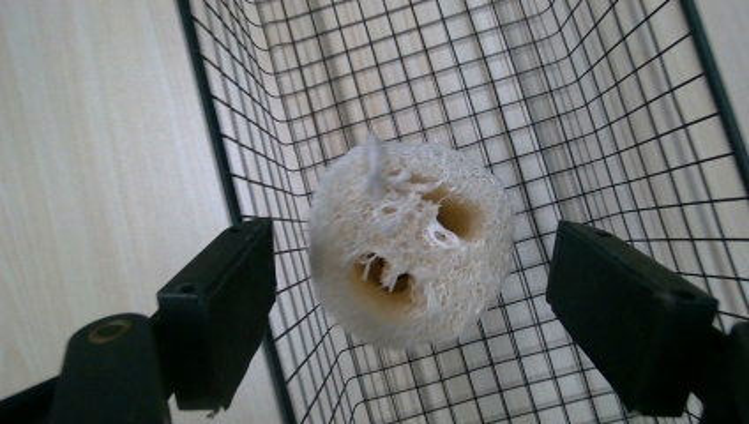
What horizontal direction, left or right, takes the pale round loofah sponge to the basket at (567, 89) in this picture?
Right.

Considering only the vertical axis of the image, is the pale round loofah sponge down or up from the basket at (567, 89)?
Down.

Estimate the width of the pale round loofah sponge: is it below 10 centimeters? Yes or no?
Yes.

